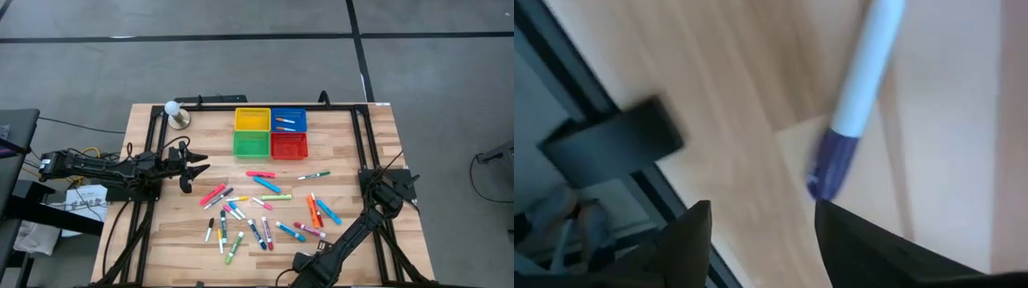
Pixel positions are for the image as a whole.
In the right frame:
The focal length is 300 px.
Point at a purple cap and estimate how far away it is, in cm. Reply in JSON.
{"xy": [835, 163], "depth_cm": 12.2}
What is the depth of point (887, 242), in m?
0.071
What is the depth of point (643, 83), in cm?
11.5
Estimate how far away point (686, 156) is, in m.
0.133
